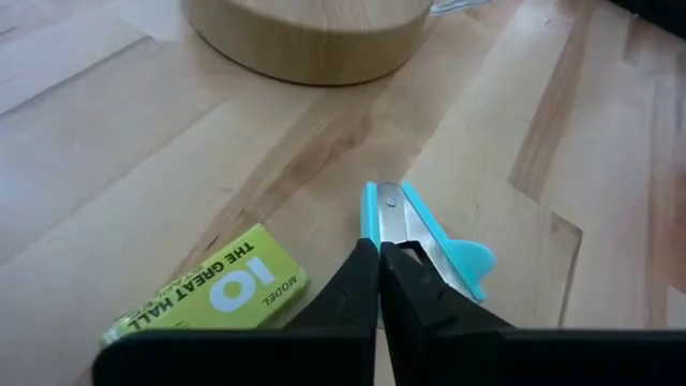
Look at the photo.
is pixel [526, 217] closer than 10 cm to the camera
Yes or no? no
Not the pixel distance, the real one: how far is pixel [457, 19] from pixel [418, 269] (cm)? 26.2 cm
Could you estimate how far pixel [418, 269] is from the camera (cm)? 8.4 cm
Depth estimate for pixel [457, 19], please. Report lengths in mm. 278 mm
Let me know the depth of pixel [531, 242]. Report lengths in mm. 173 mm
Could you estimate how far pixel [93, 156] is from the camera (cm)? 15.2 cm
